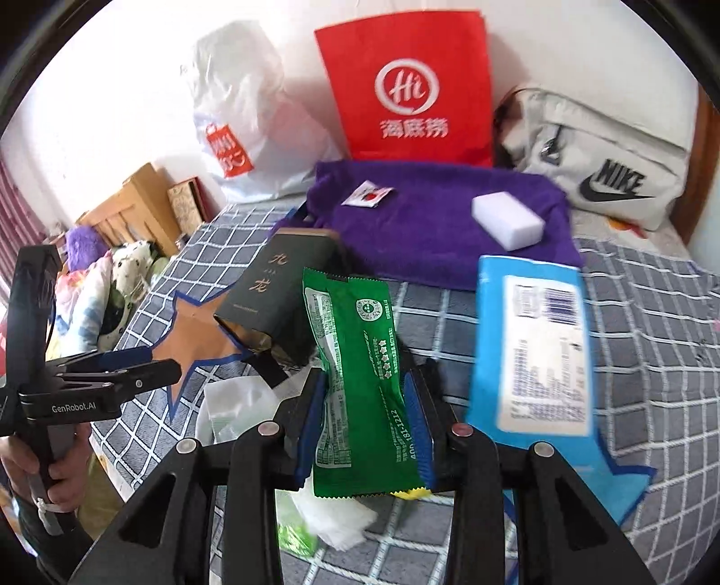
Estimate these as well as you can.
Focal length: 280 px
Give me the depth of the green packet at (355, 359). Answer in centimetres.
12
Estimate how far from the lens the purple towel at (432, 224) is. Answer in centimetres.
32
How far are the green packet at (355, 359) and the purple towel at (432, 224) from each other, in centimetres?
25
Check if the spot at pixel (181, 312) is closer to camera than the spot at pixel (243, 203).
Yes.
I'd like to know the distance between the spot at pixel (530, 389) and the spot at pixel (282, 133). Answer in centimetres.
43
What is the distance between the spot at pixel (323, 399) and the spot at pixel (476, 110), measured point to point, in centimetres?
38
